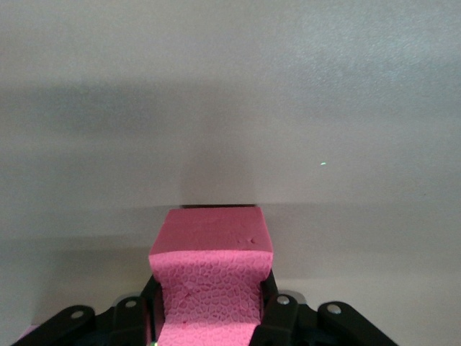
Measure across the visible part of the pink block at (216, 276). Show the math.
Physical span ≈ 5.4 cm
Endpoints: (156, 279), (267, 275)
Span in the image = √((267 − 156)² + (279 − 275)²) = 111 px
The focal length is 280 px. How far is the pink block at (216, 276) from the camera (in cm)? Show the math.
Distance = focal length × physical span ÷ span in the image = 280 × 5.4 ÷ 111 = 13.6 cm
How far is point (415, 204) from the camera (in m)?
0.186
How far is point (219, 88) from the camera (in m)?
0.168
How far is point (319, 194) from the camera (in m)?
0.186
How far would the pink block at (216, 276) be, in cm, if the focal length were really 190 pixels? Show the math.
Distance = focal length × physical span ÷ span in the image = 190 × 5.4 ÷ 111 = 9.2 cm
